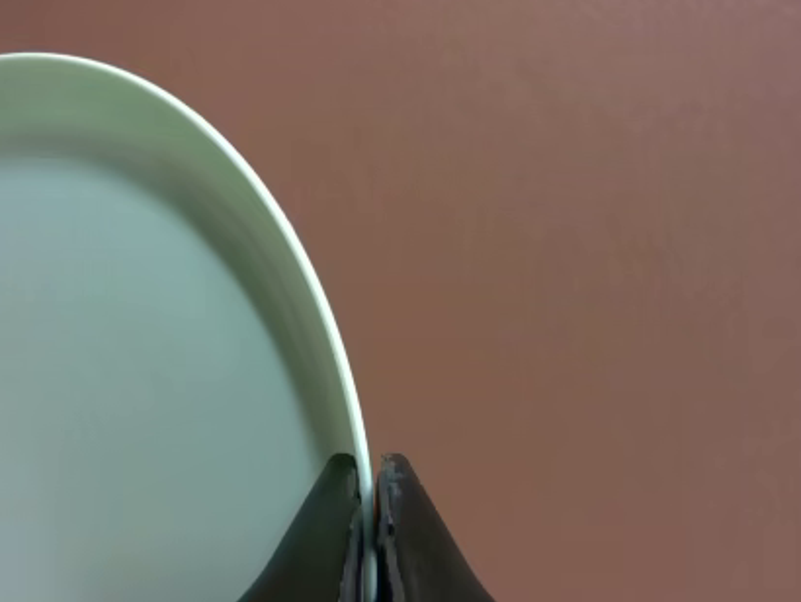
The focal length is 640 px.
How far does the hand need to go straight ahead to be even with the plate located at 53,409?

2.4 centimeters

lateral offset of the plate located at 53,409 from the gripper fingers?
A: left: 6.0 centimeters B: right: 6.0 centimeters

A

